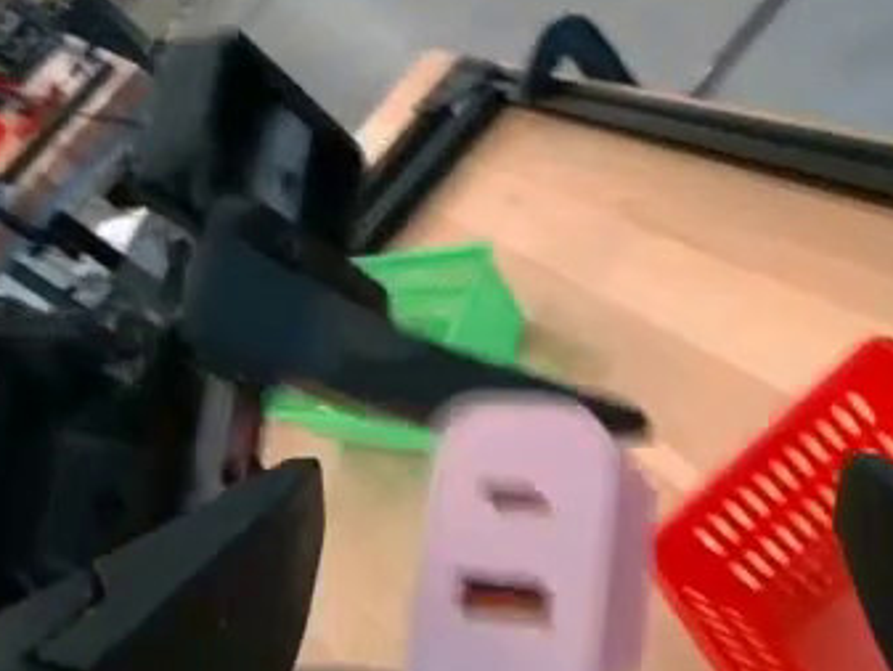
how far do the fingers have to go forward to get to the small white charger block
0.9 centimeters.
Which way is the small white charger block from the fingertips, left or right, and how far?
Left: 0.6 centimeters.
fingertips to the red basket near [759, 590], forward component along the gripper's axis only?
16.6 centimeters.
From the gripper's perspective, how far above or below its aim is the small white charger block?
Down: 0.7 centimeters.
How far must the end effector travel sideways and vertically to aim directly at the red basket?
Right: 7.9 centimeters, then down: 13.5 centimeters.
